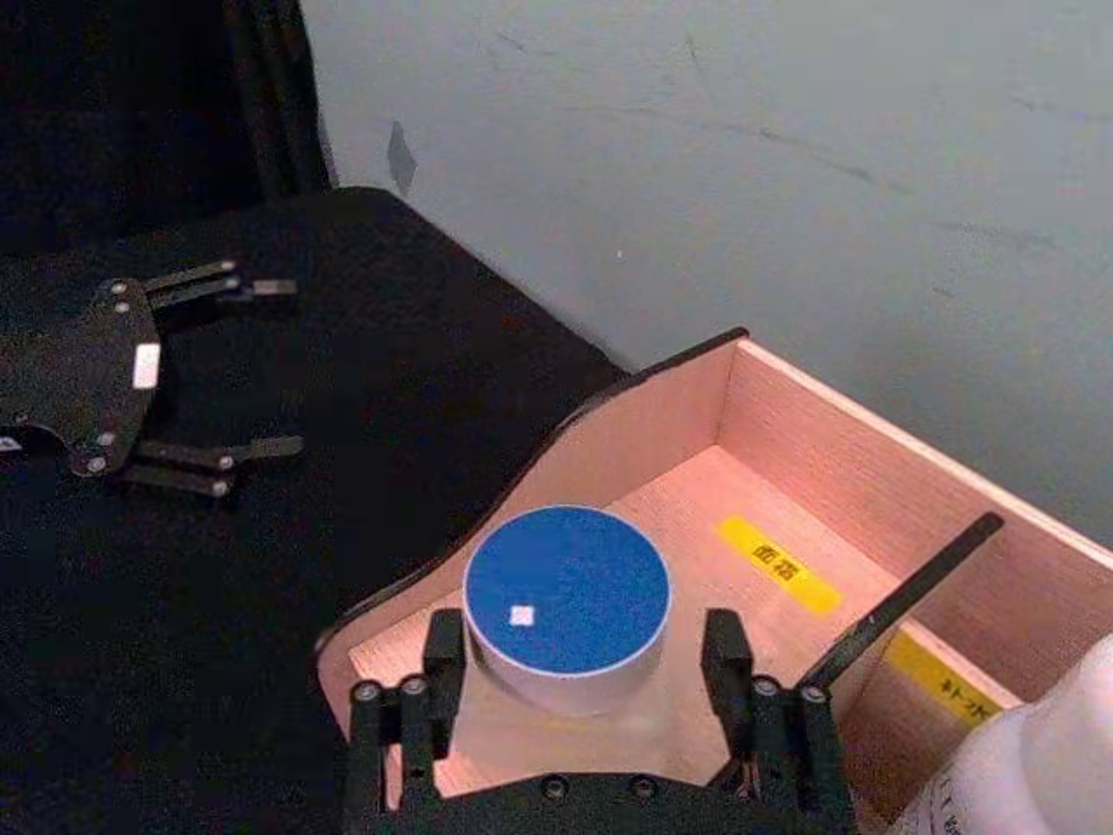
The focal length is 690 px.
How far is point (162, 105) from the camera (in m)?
0.728
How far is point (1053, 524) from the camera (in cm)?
19.4
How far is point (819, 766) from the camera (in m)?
0.118
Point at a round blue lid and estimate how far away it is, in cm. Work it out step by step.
Location: (567, 606)
Edge pixels: (463, 591), (668, 591)
Size in the image = 668 − 463 = 205 px
Real size ≈ 4.6 cm
Distance from the camera = focal length × real size / size in the image = 690 × 4.6 / 205 = 15.5 cm
